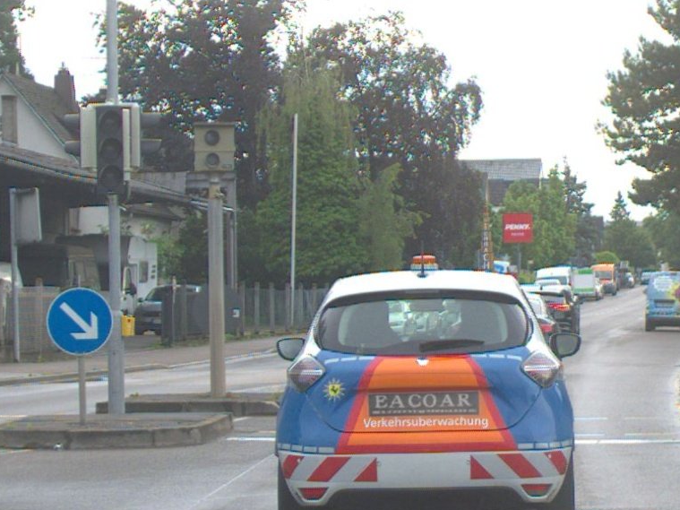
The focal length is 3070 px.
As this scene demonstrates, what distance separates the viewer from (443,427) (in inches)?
653

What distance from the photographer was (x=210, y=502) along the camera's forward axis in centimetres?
1970

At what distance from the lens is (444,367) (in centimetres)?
1661

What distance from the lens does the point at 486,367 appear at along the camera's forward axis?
16610mm

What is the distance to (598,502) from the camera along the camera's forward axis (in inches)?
771

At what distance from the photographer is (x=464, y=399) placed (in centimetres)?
1660

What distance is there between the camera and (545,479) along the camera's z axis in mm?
16592

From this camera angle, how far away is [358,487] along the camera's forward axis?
16577mm

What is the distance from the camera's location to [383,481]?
16.5 meters
